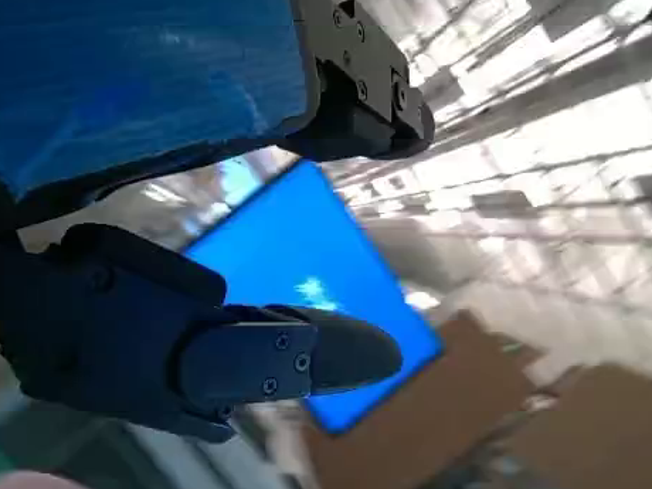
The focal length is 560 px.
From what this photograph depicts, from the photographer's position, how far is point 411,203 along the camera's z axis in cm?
549.4

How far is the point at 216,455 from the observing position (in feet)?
3.22

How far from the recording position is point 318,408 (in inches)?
49.71

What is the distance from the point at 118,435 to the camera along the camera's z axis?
1341 mm

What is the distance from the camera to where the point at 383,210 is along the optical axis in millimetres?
5446

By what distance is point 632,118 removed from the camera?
3.12 metres
